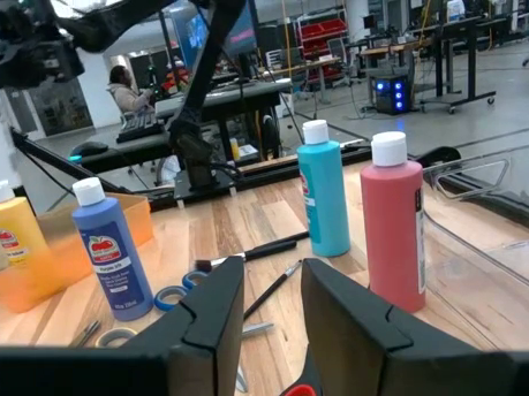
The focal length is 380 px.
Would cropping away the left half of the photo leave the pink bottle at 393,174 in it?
Yes.
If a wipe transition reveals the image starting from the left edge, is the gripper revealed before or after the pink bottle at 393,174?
Before.
